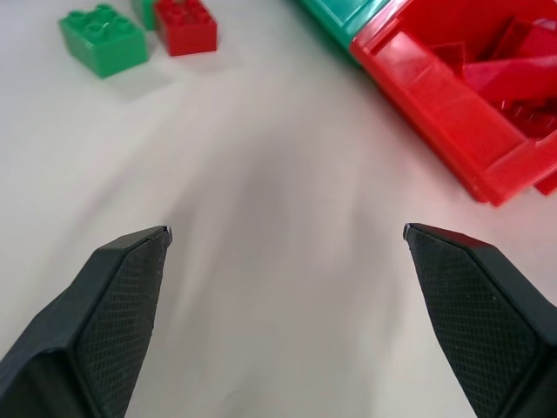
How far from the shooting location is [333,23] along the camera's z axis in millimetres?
210

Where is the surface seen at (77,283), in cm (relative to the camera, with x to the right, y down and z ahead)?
(-3.8, 1.4, 6.5)

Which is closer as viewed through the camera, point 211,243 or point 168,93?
point 211,243

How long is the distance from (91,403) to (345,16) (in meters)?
0.220

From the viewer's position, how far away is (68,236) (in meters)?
0.138

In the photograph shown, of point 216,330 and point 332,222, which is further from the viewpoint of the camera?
point 332,222

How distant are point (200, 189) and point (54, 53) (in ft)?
0.424

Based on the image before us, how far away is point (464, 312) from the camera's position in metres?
0.074

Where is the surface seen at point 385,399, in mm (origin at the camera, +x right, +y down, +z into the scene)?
(39, 67, 120)

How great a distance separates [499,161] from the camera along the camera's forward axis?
0.157 m

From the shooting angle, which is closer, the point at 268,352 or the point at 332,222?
the point at 268,352

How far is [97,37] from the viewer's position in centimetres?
17.0

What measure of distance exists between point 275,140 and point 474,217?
0.368ft

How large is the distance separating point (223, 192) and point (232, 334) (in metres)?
0.066

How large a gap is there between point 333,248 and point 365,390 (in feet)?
0.188

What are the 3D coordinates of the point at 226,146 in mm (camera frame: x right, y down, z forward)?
(-25, -32, 180)

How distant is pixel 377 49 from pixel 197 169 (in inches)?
4.79

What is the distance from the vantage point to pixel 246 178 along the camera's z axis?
0.561 feet

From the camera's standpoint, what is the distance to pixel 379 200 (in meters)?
0.175

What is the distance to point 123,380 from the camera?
0.225 ft

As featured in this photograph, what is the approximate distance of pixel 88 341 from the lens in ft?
0.189
